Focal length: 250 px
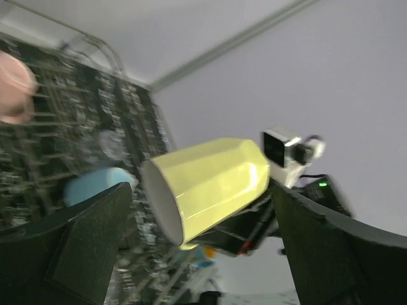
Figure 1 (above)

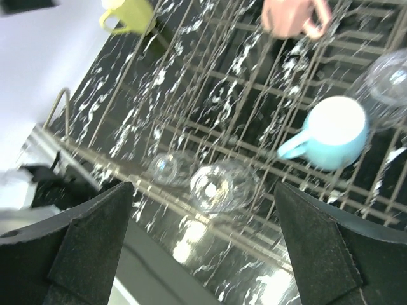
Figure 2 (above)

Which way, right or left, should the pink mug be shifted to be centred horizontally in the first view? right
